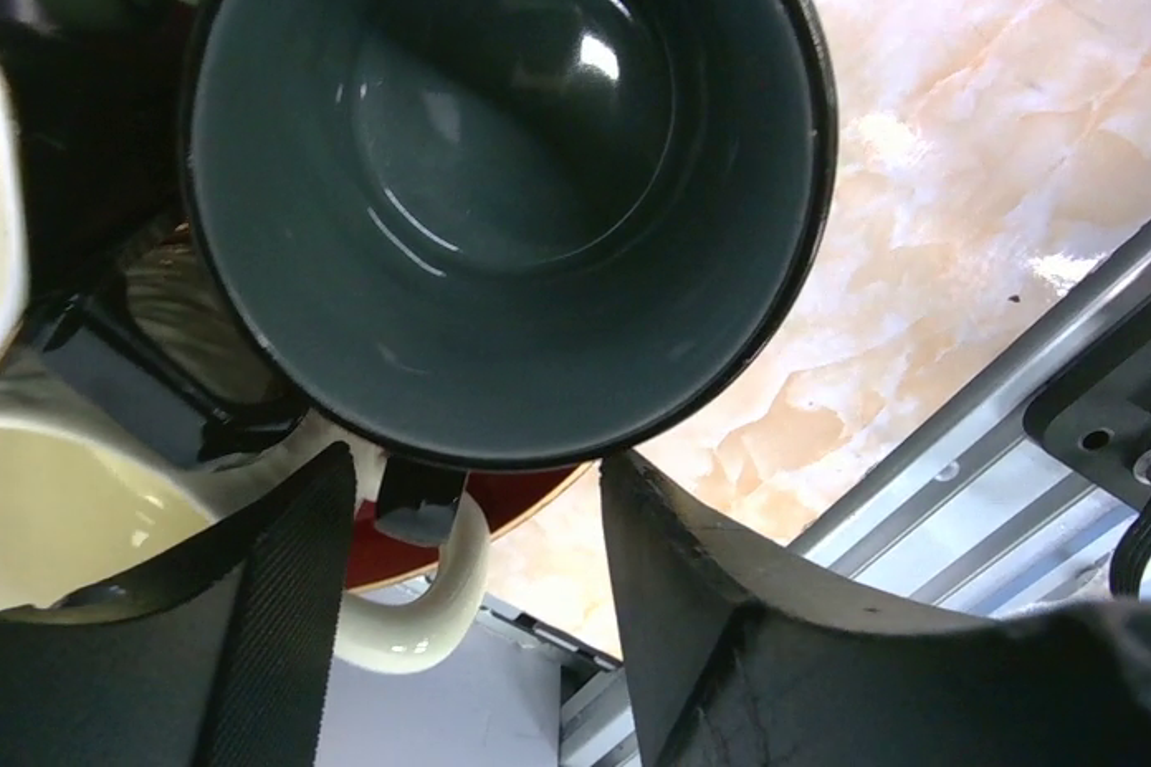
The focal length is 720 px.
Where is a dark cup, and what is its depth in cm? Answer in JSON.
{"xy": [511, 156], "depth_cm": 16.6}
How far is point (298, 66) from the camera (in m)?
0.128
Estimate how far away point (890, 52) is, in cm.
16.4
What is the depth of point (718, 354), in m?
0.101
